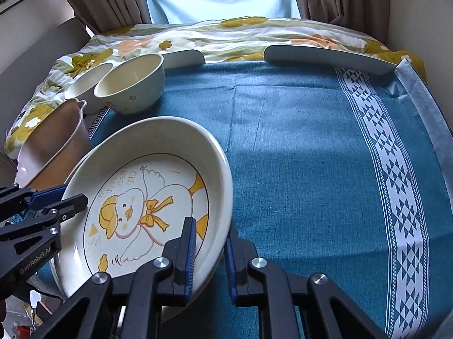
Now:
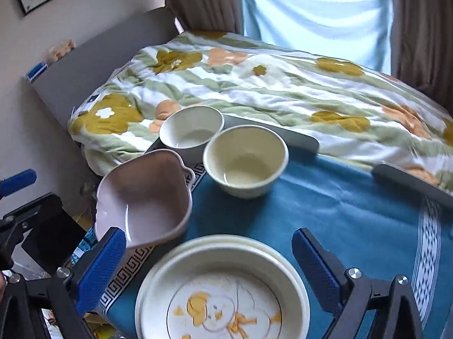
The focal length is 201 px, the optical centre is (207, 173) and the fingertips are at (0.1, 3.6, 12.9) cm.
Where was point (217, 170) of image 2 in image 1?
[107, 94]
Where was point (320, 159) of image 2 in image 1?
[207, 66]
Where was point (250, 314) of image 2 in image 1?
[163, 195]
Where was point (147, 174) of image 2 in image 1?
[59, 131]
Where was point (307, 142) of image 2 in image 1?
[192, 57]
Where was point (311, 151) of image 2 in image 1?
[197, 63]
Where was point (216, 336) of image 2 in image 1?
[131, 241]
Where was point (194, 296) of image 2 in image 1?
[104, 205]
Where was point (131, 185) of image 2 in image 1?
[48, 145]
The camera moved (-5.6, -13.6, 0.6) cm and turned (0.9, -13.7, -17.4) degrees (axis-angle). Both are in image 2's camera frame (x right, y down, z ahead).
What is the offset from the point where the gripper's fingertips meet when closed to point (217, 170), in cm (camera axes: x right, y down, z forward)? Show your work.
Same point in image 1: (107, 94)
Lens distortion: too large to triangulate
Depth ~ 28.9 cm
Right of the camera = (x - centre x) * depth / focal length = (217 - 207) * 28.9 / 201 = 1.4 cm
Down from the camera = (y - centre y) * depth / focal length = (170 - 173) * 28.9 / 201 = -0.4 cm
From the fingertips = (right, down, depth) - fingertips = (1.4, -0.4, 28.9) - (0.1, 3.6, 12.9) = (1.3, -4.0, 16.0) cm
Between the fingers? no
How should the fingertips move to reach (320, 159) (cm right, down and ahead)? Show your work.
Same point in image 1: (207, 66)
Lens distortion: too large to triangulate
Depth ~ 29.2 cm
Right of the camera ~ 18.4 cm
Down from the camera ~ -2.2 cm
From the fingertips = (right, down, depth) - fingertips = (18.4, -2.2, 29.2) - (0.1, 3.6, 12.9) = (18.3, -5.8, 16.3) cm
Between the fingers? no
